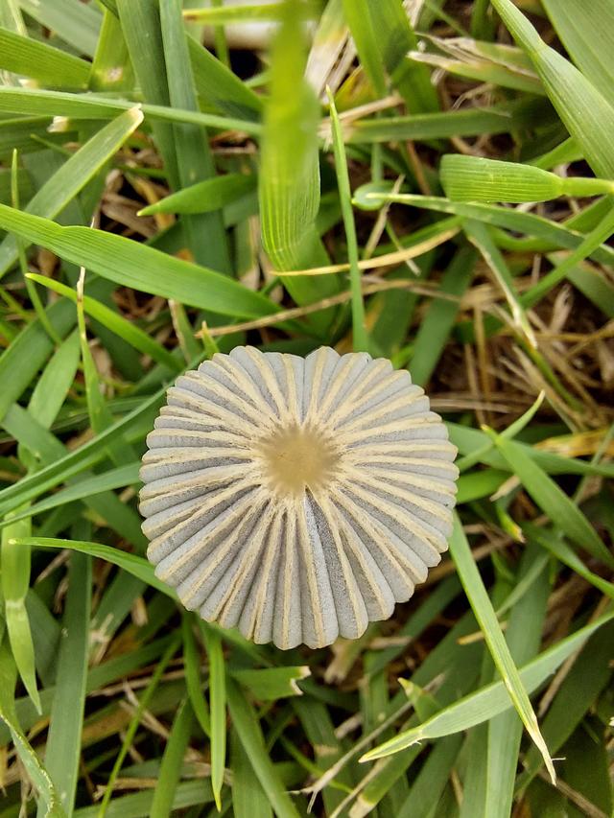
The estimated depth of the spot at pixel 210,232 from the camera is 5 inches.
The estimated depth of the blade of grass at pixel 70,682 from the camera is 5 inches.
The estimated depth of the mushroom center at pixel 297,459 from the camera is 4 inches.
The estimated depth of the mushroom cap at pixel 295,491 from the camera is 4 inches.
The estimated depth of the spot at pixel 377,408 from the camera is 4 inches.
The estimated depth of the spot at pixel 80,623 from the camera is 5 inches.
